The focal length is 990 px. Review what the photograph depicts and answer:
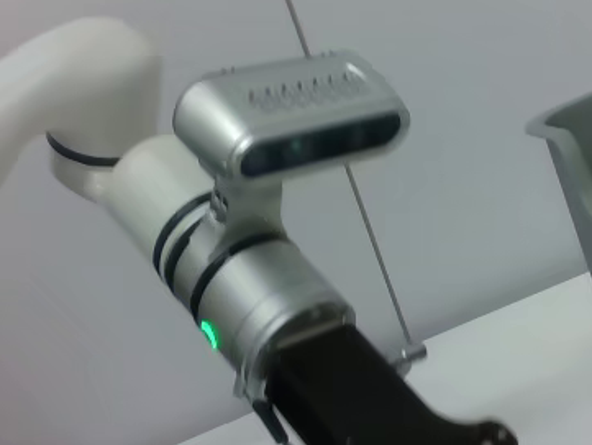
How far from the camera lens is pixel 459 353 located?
0.734 meters

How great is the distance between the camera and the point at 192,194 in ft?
1.599

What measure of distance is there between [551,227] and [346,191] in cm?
17.6

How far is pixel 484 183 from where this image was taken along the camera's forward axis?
791 mm

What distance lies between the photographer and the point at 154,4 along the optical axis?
2.378ft

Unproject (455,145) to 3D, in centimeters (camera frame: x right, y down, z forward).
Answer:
(12.6, -6.1, 78.1)

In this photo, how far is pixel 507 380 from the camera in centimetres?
66.0

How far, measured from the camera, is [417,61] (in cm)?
76.4

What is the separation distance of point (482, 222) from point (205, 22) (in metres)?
0.269

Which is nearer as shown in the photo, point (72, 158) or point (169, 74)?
point (72, 158)

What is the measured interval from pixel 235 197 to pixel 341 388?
102 mm

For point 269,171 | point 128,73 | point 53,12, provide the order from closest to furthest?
point 269,171 → point 128,73 → point 53,12

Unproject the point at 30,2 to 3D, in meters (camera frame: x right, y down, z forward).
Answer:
(-0.185, -0.153, 0.711)

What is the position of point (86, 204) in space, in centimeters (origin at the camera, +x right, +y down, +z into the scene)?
(-15.5, -1.3, 74.4)

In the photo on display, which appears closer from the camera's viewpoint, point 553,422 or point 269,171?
point 269,171

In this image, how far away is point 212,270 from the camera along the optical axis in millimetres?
461

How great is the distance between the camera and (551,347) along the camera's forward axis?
0.683 m

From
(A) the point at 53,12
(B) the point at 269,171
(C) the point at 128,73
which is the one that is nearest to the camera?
(B) the point at 269,171

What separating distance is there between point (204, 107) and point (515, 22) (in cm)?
42.5

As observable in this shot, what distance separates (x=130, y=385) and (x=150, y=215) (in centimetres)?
31.2

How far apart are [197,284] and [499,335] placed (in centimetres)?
34.2

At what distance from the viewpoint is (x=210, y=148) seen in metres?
0.414
